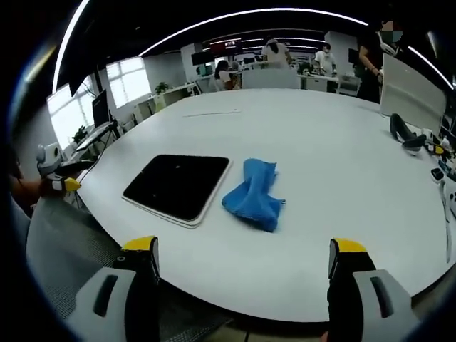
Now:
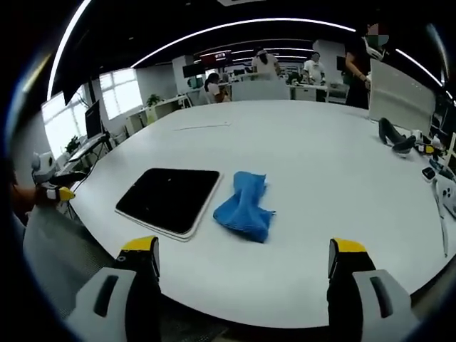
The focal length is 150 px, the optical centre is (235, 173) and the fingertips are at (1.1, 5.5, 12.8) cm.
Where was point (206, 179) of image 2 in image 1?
[216, 166]
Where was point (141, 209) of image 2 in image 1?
[148, 196]
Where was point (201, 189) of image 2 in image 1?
[210, 177]
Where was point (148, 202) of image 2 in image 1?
[156, 189]
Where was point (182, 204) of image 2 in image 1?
[191, 190]
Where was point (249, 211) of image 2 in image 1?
[259, 199]
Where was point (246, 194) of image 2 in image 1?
[256, 181]
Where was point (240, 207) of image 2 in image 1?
[249, 195]
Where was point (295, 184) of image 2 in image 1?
[305, 173]
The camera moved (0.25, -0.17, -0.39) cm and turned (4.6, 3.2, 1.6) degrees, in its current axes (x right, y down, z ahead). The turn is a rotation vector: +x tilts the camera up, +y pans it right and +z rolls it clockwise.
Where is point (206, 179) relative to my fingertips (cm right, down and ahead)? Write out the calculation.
Same point in image 1: (216, 166)
Lens distortion: small
With the camera's turn undone = (216, 166) rotated by (-4.6, -3.2, -1.6) degrees = (207, 179)
Shift in x = 207 − 206 = 1 px, too small to triangulate
Estimated depth ≈ 29.7 cm
Right of the camera = (x − centre x) × depth ÷ focal length = (206 − 235) × 29.7 ÷ 150 = -5.7 cm
Down from the camera = (y − centre y) × depth ÷ focal length = (179 − 173) × 29.7 ÷ 150 = 1.2 cm
Offset = (right, down, depth) − fingertips = (-5.7, 1.2, 29.7) − (1.1, 5.5, 12.8) = (-6.8, -4.3, 16.9) cm
If I closed now, would that point be between the fingertips? no
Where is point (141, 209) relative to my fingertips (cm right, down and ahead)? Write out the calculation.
Same point in image 1: (148, 196)
Lens distortion: too large to triangulate
Estimated depth ≈ 24.6 cm
Right of the camera ≈ -18.4 cm
Down from the camera ≈ 7.1 cm
Offset = (right, down, depth) − fingertips = (-18.4, 7.1, 24.6) − (1.1, 5.5, 12.8) = (-19.5, 1.6, 11.8) cm
If I closed now, would that point be between the fingertips? no
